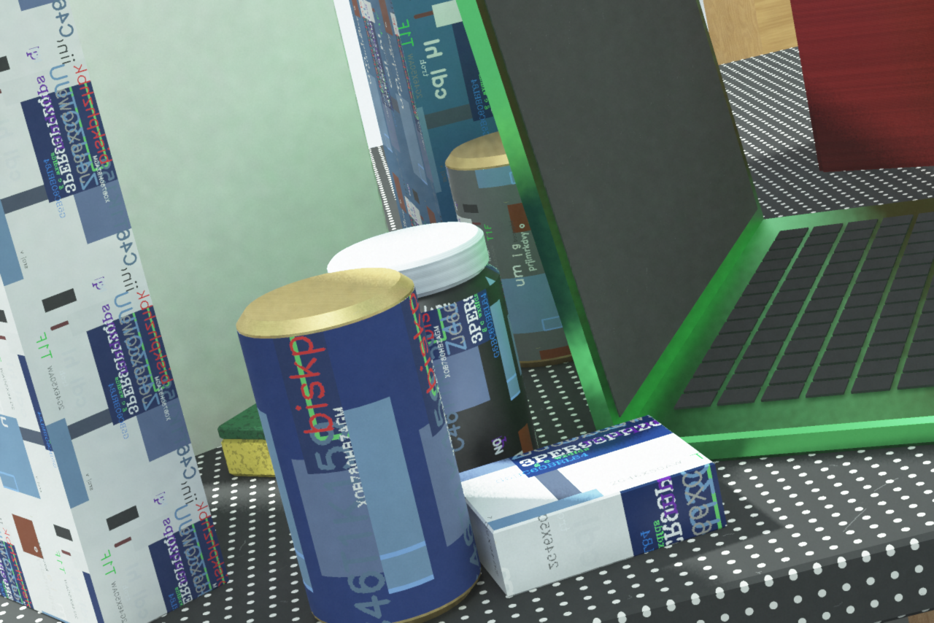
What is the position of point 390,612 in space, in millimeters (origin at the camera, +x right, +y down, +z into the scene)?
(-28, 108, 677)

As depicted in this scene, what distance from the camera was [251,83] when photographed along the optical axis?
91.6 centimetres

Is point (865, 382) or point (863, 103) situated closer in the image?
point (865, 382)

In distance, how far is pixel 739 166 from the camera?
1048 millimetres

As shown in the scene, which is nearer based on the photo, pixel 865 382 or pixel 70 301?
pixel 70 301

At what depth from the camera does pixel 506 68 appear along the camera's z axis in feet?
2.465

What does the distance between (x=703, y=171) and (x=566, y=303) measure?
23.8 centimetres

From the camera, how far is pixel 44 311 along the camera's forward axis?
700 mm

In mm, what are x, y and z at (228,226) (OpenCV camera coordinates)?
(-117, -42, 920)

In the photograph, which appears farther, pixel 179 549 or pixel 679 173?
pixel 679 173

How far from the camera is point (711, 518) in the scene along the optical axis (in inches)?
27.66

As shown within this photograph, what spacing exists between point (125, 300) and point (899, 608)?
1.017 feet

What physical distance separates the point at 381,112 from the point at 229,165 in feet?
0.837

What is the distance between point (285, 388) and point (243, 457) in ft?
0.736

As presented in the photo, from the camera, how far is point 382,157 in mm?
1586

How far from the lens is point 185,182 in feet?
2.972

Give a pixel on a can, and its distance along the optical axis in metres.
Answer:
(360,446), 0.660 metres

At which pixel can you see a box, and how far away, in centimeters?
(589, 503), 68.8 centimeters

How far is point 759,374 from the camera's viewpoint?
82.1cm
